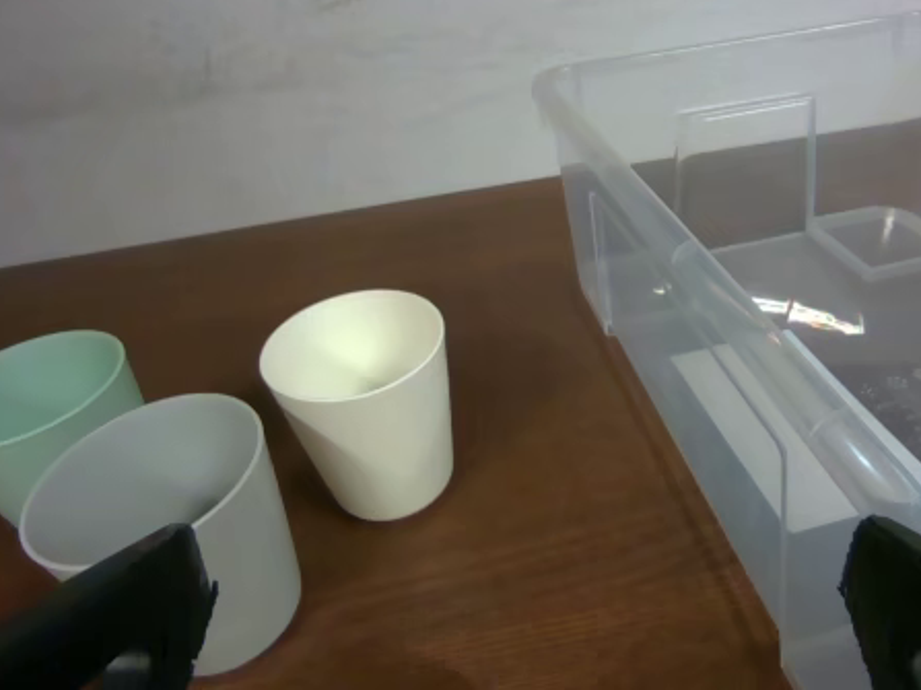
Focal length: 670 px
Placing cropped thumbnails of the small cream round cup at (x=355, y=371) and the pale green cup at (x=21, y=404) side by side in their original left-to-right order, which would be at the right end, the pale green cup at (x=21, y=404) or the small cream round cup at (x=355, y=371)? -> The small cream round cup.
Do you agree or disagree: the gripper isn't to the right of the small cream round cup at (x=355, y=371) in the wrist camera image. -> Disagree.
